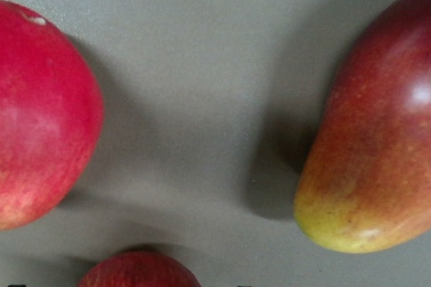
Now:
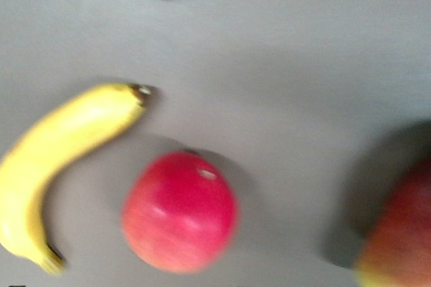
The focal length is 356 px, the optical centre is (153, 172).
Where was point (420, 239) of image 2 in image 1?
[401, 123]
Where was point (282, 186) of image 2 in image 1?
[178, 89]
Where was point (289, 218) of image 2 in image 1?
[192, 144]
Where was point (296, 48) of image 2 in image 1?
out of view
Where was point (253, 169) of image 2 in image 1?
[132, 59]
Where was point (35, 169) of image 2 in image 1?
out of view
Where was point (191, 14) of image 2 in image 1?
out of view
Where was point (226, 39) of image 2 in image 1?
out of view
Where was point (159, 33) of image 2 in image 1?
out of view
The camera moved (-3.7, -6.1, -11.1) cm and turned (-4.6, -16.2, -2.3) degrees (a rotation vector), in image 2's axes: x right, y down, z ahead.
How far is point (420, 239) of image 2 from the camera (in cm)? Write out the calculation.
Match in image 1: (401, 123)
Lens distortion: small
Corrected for the turn = (401, 123) rotated by (4.6, 16.2, 2.3) degrees = (604, 89)
Parallax in x = 604 - 420 = 184 px
Pixels from centre = 604 - 153 = 451 px
Depth = (focal length × move right - pixels from centre × move ahead) / parallax = (356 × (-3.7) - 451 × (-11.1)) / 184 = (-1317.2 - (-5006.1)) / 184 = 3688.9 / 184 = 20.0 cm
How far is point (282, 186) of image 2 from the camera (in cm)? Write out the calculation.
Match in image 1: (178, 89)
Lens distortion: small
Corrected for the turn = (178, 89) rotated by (4.6, 16.2, 2.3) degrees = (290, 55)
Parallax in y = 55 - 186 = -131 px
Pixels from centre = 55 - 172 = -117 px
Depth = (focal length × move down - pixels from centre × move ahead) / parallax = (356 × (-6.1) - (-117) × (-11.1)) / (-131) = (-2171.6 - 1298.7) / (-131) = -3470.3 / (-131) = 26.5 cm
